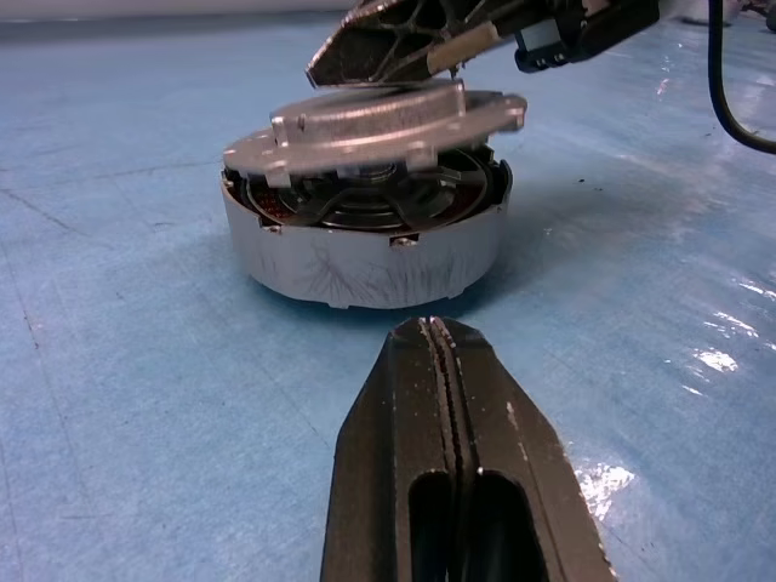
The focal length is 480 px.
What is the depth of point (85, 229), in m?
0.183
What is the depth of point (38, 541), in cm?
9.2
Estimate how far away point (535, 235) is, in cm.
19.5
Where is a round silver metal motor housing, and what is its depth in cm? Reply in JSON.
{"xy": [341, 261], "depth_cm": 13.0}
